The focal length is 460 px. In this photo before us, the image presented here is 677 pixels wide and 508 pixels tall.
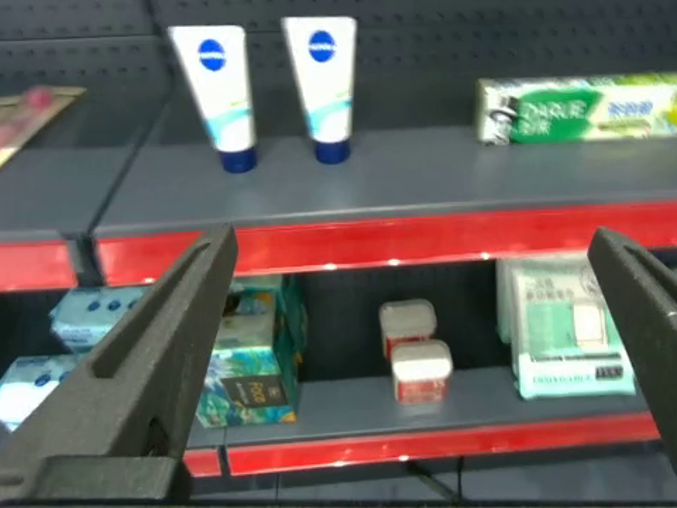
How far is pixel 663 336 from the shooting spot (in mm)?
91

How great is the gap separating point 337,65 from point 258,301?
0.341 meters

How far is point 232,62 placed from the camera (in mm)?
386

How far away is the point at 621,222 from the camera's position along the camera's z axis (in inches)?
14.68

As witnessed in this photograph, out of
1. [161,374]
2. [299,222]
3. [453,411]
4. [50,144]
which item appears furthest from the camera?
[453,411]

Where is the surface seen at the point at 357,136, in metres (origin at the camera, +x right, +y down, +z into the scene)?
(0.021, -0.121, 0.480)

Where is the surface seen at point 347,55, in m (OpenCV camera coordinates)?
(0.009, -0.162, 0.383)

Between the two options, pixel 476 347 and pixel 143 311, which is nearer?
pixel 143 311

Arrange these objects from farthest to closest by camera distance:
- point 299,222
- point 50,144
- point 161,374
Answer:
point 50,144 > point 299,222 > point 161,374

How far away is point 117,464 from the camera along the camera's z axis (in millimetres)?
67

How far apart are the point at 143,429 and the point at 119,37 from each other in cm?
64.6

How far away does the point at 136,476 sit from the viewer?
0.066 meters

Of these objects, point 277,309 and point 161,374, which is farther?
point 277,309

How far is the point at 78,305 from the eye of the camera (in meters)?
0.796

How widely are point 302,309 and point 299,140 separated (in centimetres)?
38.7

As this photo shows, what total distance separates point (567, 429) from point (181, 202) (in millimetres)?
615

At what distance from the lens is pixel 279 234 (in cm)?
38.8

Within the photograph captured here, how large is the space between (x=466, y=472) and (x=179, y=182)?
90.2 centimetres

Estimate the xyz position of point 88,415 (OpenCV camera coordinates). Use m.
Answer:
(-0.039, 0.025, 0.076)

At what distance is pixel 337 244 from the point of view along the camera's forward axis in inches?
15.35

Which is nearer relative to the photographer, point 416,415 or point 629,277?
point 629,277

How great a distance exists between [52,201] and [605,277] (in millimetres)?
472

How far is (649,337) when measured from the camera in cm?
9.6
